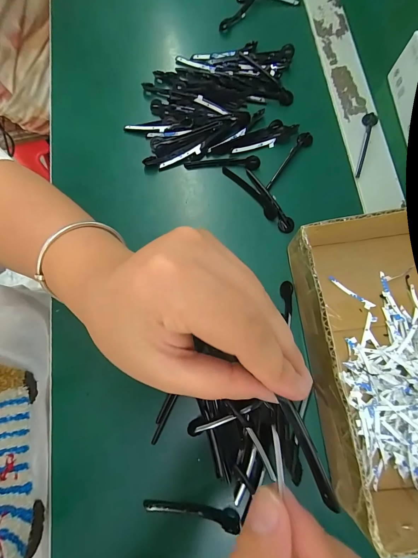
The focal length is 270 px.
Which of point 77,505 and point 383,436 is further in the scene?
point 77,505

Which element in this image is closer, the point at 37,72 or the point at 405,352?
the point at 405,352

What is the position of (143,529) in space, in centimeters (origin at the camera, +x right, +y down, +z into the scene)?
(-5.9, 22.4, 24.5)

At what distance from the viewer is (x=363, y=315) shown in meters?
0.231

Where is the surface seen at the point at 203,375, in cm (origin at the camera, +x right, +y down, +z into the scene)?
(-0.3, 4.3, 12.3)

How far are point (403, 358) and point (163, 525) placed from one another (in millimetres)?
254

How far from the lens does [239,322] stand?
0.102m

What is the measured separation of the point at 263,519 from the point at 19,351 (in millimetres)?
196

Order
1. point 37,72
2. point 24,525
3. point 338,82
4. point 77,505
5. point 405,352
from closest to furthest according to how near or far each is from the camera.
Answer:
1. point 24,525
2. point 405,352
3. point 77,505
4. point 338,82
5. point 37,72

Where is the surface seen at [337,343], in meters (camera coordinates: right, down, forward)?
(0.108, 0.054, 0.230)

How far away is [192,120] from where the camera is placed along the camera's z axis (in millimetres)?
277

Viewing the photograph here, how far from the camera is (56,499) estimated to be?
0.249 m

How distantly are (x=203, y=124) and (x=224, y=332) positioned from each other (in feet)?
0.806

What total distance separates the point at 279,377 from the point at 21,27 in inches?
27.90

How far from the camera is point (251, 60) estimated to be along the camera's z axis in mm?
290

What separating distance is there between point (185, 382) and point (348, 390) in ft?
0.519

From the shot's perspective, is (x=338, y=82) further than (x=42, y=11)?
No

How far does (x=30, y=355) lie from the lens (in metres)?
0.218

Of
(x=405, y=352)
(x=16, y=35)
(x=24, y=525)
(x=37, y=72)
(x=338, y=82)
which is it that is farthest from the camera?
(x=37, y=72)

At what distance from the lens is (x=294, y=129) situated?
27.6 cm

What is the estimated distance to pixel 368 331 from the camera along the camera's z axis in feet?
0.750

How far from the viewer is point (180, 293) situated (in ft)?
0.319

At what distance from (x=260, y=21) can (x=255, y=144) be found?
0.172 m
